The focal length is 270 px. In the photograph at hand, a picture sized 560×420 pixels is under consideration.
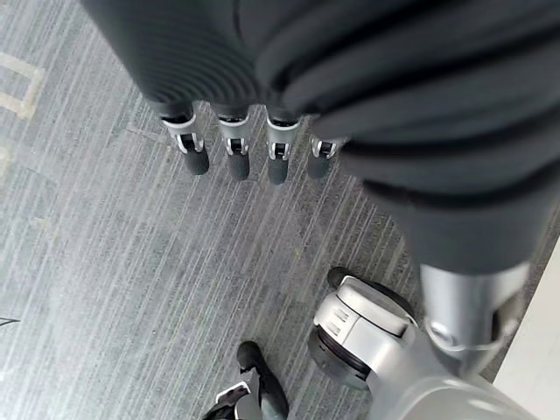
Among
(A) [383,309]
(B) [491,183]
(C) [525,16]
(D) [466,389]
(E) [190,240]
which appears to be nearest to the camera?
(C) [525,16]

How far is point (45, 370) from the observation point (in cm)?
76.9

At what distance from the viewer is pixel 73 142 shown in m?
0.770

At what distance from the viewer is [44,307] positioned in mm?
774

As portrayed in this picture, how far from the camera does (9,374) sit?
0.792 meters

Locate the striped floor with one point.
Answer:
(106, 290)

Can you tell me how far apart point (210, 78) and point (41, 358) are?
106.3cm

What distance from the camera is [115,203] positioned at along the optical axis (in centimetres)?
74.1

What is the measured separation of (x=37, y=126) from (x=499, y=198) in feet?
3.643

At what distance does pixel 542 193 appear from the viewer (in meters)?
0.065

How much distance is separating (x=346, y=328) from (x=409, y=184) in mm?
242

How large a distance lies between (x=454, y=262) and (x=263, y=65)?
0.068m

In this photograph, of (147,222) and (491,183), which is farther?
(147,222)

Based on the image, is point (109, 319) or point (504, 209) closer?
point (504, 209)

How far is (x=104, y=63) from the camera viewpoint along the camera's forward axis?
75.9cm

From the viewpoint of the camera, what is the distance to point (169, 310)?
70.9cm

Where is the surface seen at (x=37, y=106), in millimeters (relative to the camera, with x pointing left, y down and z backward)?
(740, -357, -797)

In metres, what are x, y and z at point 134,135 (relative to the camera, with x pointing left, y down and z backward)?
(0.413, -0.247, -0.737)
